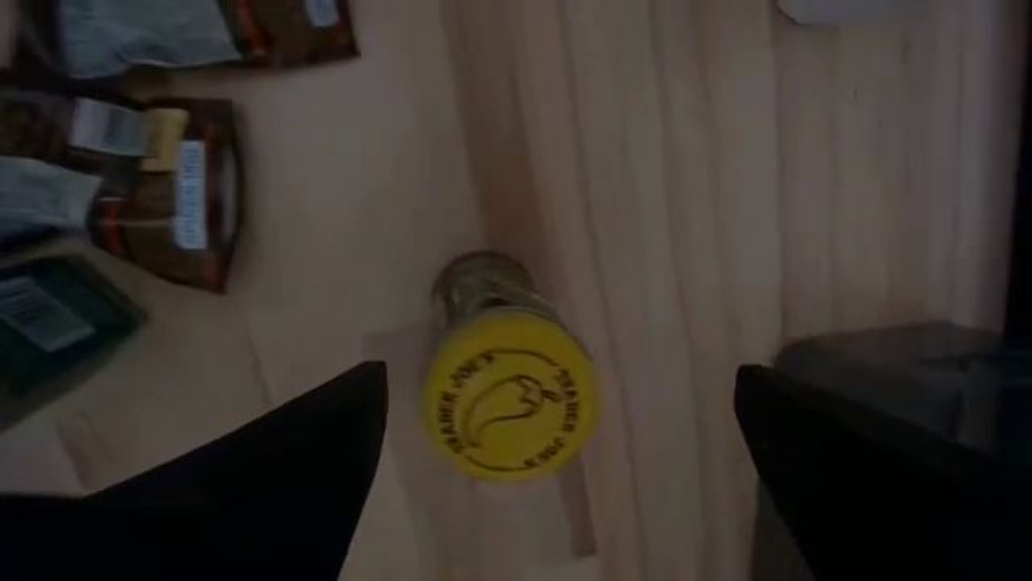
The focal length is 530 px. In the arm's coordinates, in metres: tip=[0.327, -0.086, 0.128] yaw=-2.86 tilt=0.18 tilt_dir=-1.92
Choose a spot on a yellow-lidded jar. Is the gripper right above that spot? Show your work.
Yellow-lidded jar: at (508, 396)
Going straight down, the gripper lands at: (554, 351)
Error right in the image ≈ -0.012 m
Error up in the image ≈ -0.011 m
Image right, in the arm's axes = (cos(yaw), sin(yaw)) = (cos(-2.86), sin(-2.86)) = (-0.961, -0.278)
Image up, in the arm's axes = (-sin(yaw), cos(yaw)) = (0.278, -0.961)
Move = error right · image right + error up · image up = -0.012 · (-0.961, -0.278) + (-0.011) · (0.278, -0.961) = (0.008, 0.014) m
New position = tip + move = (0.327, -0.086) + (0.008, 0.014) = (0.335, -0.072) m
Length of the move = √(0.008² + 0.014²) = 0.016 m
Lined up (within 0.02 m)? 0.016 < 0.02, so yes
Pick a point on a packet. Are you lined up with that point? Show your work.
Packet: at (162, 178)
Going straight down, the gripper lands at: (554, 351)
Error right in the image ≈ -0.133 m
Error up in the image ≈ 0.042 m
Image right, in the arm's axes = (cos(yaw), sin(yaw)) = (cos(-2.86), sin(-2.86)) = (-0.961, -0.278)
Image up, in the arm's axes = (-sin(yaw), cos(yaw)) = (0.278, -0.961)
Move = error right · image right + error up · image up = -0.133 · (-0.961, -0.278) + 0.042 · (0.278, -0.961) = (0.139, -0.003) m
New position = tip + move = (0.327, -0.086) + (0.139, -0.003) = (0.466, -0.089) m
Length of the move = √(0.139² + (-0.003)²) = 0.139 m
Lined up (within 0.02 m)? 0.139 ≥ 0.02, so no
